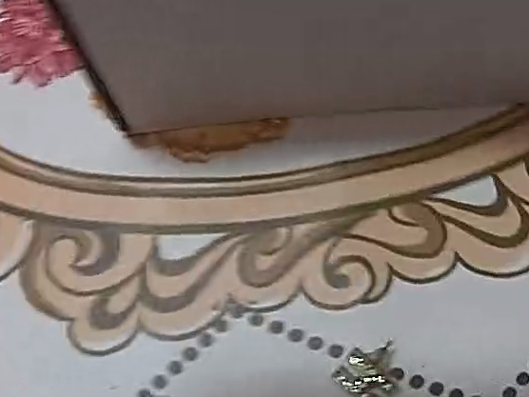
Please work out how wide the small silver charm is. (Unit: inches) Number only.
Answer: 0.5
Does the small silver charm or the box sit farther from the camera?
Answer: small silver charm
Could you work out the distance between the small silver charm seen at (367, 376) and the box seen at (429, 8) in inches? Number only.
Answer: 3.2
